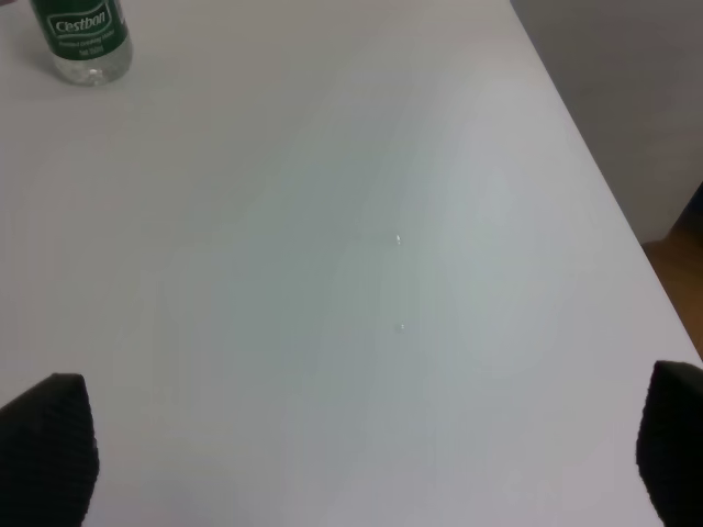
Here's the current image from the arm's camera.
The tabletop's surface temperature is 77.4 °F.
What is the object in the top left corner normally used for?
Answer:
It is a bottle normally used for holding drinking water.
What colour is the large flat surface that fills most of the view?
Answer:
The large flat surface is a pale greyish white.
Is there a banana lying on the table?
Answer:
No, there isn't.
distance from camera to the spot at (x=477, y=93)? [cm] Reply in plain English.
Answer:
Depth: 52 cm.
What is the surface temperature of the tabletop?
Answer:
The tabletop's surface temperature is 77.4 °F.
How far back is the bottle located at (x=80, y=40) relative to the spot at (x=332, y=322), as seen by the camera? [cm] Reply in plain English.
Answer:
Just about 8 cm.
